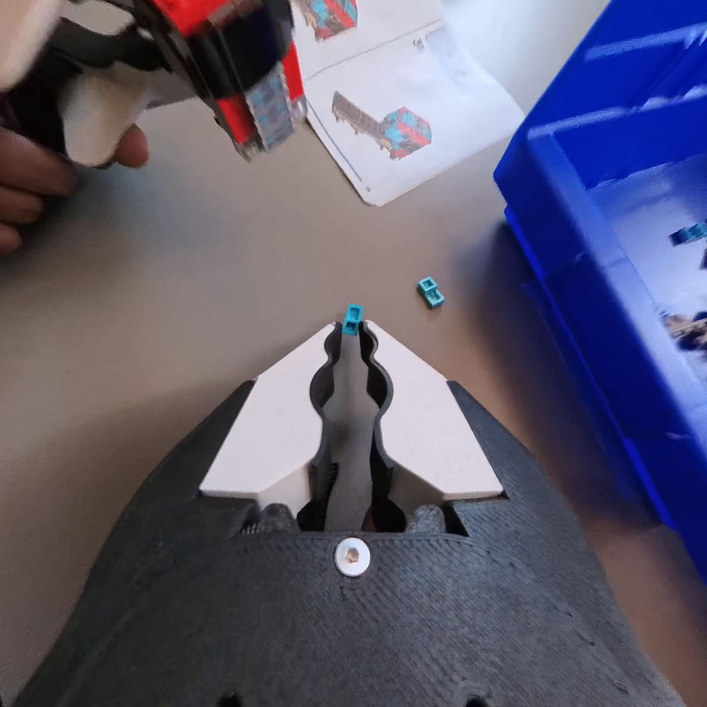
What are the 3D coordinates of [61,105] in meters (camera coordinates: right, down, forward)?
(-0.130, -0.111, 0.132)

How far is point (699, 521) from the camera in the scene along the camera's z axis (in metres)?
0.113

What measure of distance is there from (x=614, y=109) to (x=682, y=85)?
0.103ft

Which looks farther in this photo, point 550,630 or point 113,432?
point 113,432

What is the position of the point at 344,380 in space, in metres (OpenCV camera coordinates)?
(-0.005, 0.014, 0.159)

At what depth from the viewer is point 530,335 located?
6.63 inches

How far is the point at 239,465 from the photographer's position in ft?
0.226

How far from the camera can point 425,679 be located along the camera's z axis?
3.9 centimetres

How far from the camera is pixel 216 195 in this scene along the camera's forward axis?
0.179 m

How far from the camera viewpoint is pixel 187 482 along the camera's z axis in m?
0.065

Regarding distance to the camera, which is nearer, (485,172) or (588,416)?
(588,416)

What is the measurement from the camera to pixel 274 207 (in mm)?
179

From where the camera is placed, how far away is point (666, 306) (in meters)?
0.173

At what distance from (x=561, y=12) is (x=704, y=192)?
171 millimetres

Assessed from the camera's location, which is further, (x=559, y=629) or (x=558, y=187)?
(x=558, y=187)

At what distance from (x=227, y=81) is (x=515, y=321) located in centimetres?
16.6

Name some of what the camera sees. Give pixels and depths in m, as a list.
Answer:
- small teal brick (352, 319): 0.152 m
- white instruction sheet (390, 126): 0.194 m
- blue parts bin (597, 160): 0.163 m
- brown table (191, 267): 0.169 m

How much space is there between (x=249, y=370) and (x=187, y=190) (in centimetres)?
11.8
